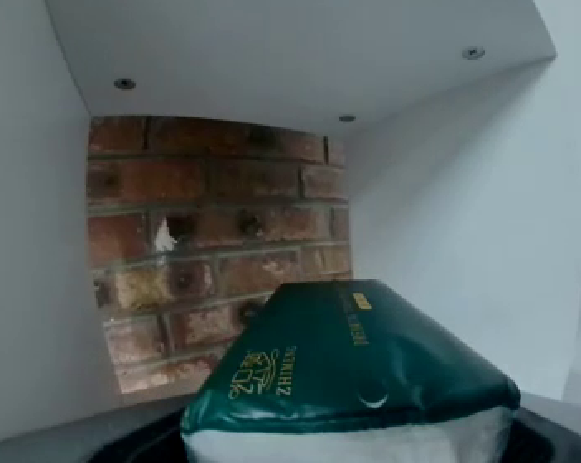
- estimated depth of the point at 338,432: 6.2 centimetres
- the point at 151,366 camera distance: 26.5 centimetres
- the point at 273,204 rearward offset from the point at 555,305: 24.8 centimetres
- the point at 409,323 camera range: 10.5 centimetres
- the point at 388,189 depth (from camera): 23.3 centimetres
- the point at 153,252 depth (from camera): 28.0 centimetres
